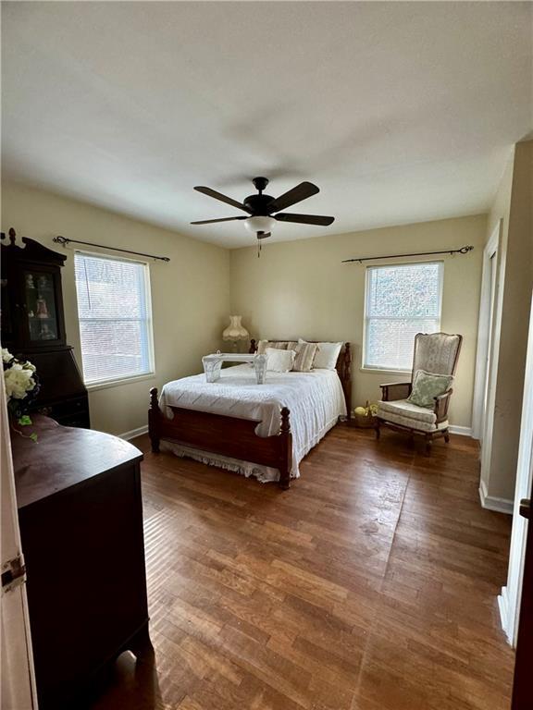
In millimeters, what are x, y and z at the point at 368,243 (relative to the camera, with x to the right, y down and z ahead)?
(1383, -1508, 4168)

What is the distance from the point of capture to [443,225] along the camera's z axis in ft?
12.2

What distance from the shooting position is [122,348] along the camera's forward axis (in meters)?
3.69

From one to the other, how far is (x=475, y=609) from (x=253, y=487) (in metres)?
1.61

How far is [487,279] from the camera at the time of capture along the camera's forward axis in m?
3.41

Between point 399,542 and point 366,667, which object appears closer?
point 366,667

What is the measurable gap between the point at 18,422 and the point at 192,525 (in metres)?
1.33

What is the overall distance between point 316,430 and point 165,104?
3.00 metres

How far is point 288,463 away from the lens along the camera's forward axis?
2.62m

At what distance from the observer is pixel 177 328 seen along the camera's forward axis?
4.38 metres

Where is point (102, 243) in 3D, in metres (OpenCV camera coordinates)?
(-1.80, -1.22, 3.37)

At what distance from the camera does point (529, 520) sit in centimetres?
83

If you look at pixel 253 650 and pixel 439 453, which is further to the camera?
pixel 439 453

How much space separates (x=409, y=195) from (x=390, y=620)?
10.9ft

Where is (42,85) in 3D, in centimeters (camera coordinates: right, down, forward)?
(-114, -137, 156)

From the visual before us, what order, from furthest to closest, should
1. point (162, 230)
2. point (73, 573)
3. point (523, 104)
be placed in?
point (162, 230) → point (523, 104) → point (73, 573)

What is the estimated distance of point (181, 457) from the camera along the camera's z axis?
3221 millimetres

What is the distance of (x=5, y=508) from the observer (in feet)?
2.23

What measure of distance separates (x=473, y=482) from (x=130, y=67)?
3.71 metres

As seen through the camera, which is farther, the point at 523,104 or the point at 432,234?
the point at 432,234

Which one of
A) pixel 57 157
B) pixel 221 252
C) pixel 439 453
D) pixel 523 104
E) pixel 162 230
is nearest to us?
pixel 523 104

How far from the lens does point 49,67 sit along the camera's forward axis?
146 cm

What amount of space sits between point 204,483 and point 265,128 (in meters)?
2.71
